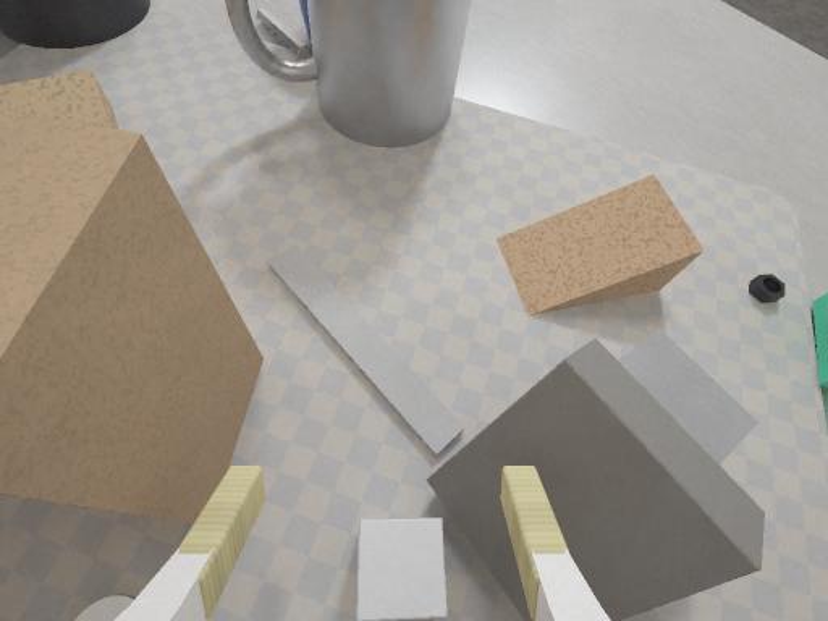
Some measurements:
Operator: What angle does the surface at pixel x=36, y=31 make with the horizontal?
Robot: around 90°
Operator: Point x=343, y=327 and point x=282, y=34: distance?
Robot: around 21 centimetres
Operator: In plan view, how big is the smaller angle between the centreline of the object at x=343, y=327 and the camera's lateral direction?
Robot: around 48°
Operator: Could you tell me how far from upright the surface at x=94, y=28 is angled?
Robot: around 0°
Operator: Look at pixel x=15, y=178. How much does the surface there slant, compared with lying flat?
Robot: around 0°
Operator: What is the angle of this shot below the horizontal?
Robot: around 61°
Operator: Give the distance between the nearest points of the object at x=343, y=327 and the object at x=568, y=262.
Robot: around 6 centimetres
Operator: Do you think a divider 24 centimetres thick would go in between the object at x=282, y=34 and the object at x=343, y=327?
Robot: no
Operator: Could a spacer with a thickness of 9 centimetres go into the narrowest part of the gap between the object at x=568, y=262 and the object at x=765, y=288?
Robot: no
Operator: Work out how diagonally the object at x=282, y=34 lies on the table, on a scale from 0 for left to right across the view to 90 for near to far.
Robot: around 49°
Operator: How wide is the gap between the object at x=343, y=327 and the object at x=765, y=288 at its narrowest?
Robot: around 17 centimetres
